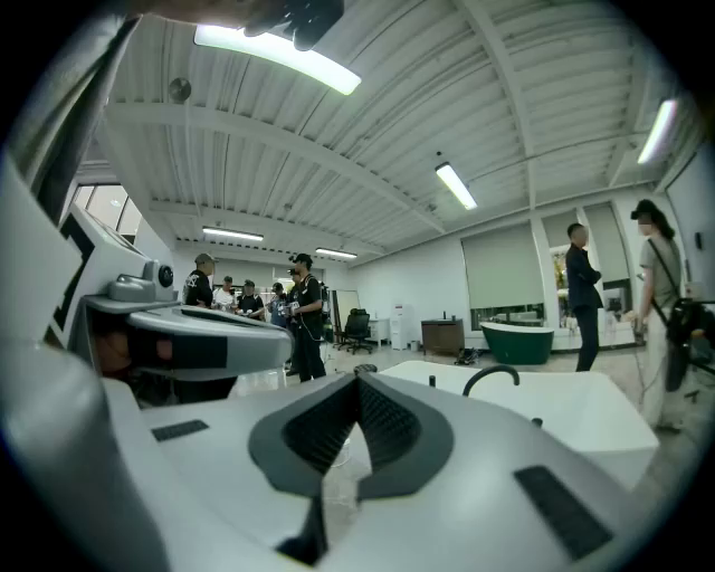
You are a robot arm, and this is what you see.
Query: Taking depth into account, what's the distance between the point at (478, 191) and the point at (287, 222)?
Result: 3.57 m
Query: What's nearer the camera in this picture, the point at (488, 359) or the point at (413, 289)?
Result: The point at (488, 359)
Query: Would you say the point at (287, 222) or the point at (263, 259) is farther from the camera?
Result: The point at (263, 259)
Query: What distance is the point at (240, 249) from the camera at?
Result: 4.07 m
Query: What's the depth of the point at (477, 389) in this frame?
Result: 0.89 m
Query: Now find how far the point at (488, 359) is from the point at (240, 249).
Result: 6.31 m
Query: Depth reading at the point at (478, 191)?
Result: 2.24 m
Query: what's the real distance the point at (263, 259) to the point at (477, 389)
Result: 5.27 m
